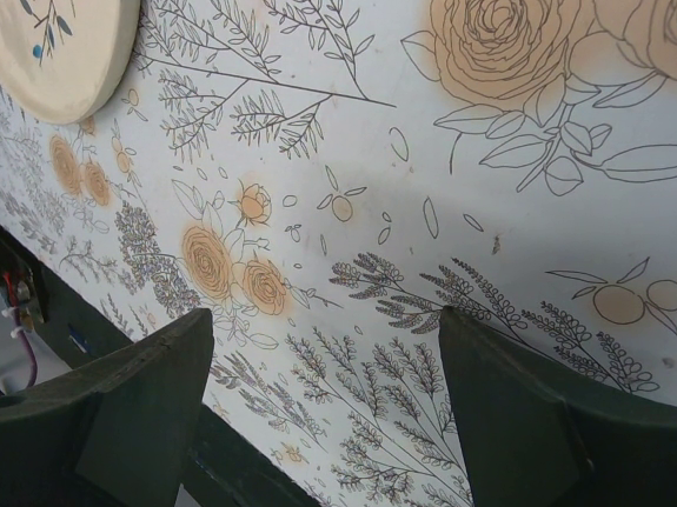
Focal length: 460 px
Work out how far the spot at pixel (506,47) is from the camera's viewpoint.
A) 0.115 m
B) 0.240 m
A
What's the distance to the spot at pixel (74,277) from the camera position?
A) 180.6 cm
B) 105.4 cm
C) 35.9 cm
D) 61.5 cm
C
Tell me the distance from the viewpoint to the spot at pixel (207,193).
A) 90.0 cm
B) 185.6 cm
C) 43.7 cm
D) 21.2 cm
D
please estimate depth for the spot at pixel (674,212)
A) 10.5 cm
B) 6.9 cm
A
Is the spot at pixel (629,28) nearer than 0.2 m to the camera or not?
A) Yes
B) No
A
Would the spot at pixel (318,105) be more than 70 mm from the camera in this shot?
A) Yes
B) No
A
